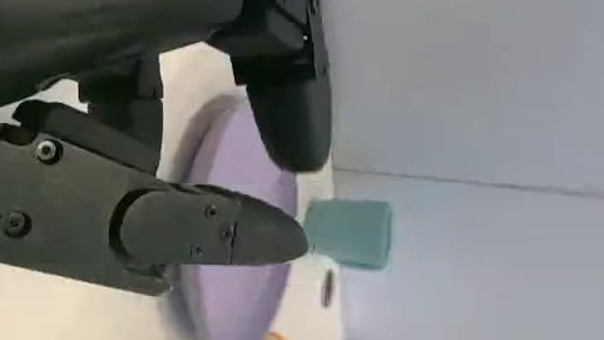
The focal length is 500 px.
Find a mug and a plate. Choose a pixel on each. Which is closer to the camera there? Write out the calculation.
Mug: at (351, 231), depth ≈ 60.5 cm
Plate: at (233, 300), depth ≈ 41.2 cm
Comparison: 41.2 < 60.5
Answer: plate
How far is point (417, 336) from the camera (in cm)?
86.2
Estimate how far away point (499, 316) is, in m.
0.755
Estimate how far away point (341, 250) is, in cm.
61.5
